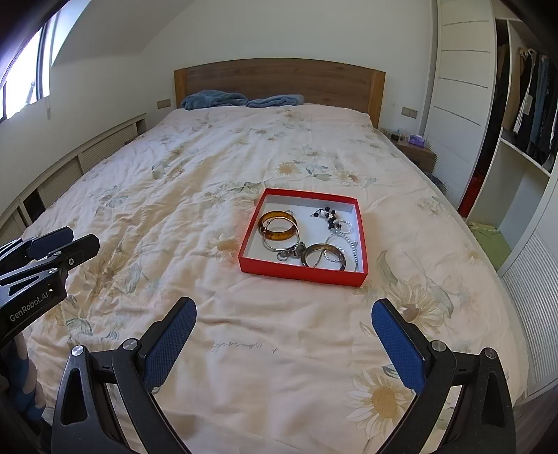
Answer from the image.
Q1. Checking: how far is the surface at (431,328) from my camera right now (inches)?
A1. 10.3 in

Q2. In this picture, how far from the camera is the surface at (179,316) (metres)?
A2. 0.088 m

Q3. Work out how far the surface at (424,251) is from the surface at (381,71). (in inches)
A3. 69.9 in

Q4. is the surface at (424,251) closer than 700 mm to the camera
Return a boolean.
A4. True

